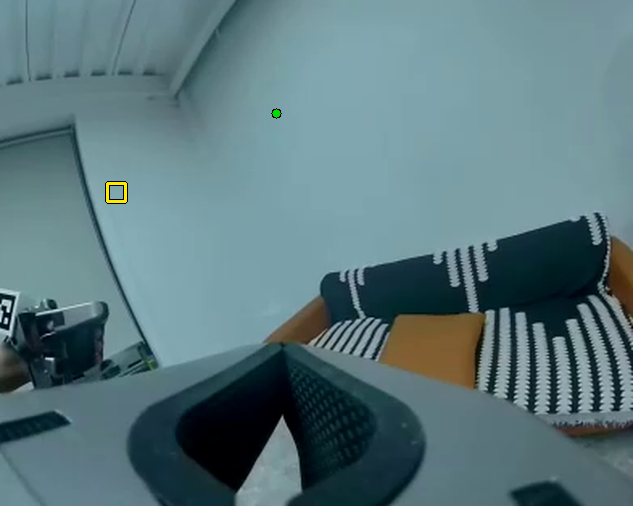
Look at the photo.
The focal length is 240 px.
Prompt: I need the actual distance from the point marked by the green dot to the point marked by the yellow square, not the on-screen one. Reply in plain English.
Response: Approximately 1.25 meters.

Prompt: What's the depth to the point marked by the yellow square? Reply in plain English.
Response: Estimated at 1.35 meters.

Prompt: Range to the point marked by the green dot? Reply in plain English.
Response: Approximately 1.33 meters.

